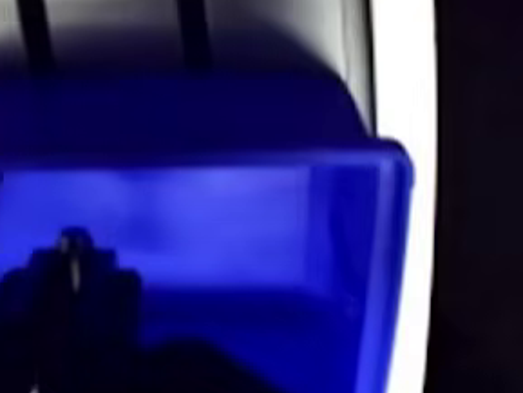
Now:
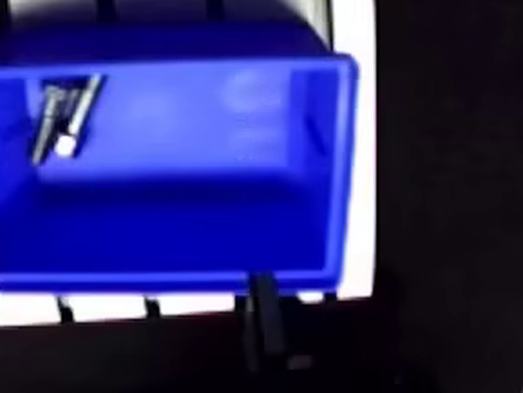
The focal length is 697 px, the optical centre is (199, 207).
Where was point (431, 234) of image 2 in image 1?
[485, 281]
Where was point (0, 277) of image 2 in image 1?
out of view
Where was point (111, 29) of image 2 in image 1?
[47, 86]
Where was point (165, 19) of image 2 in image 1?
[124, 68]
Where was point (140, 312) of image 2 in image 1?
out of view
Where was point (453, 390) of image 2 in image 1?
out of view
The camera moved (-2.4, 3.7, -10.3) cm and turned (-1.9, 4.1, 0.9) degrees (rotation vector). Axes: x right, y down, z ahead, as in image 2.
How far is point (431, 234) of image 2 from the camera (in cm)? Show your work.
Same point in image 1: (485, 281)
Lens distortion: too large to triangulate
Depth ≈ 142.6 cm
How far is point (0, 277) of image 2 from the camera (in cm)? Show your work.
Same point in image 1: out of view, so can't triangulate
Depth ≈ 29.7 cm
